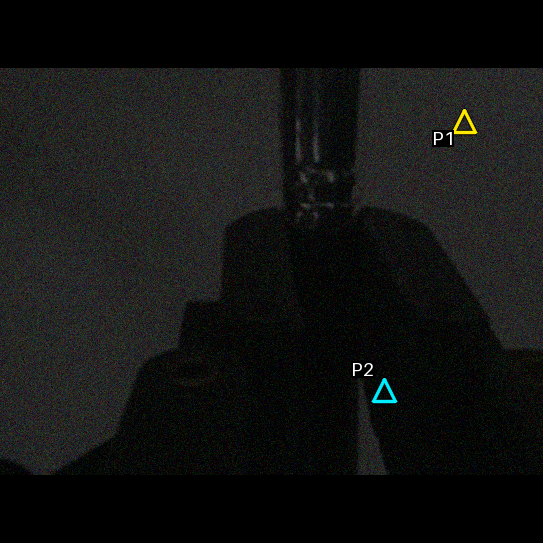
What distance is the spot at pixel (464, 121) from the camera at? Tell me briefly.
The depth is 0.253 m.
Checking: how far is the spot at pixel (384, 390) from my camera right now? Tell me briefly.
0.084 m or so.
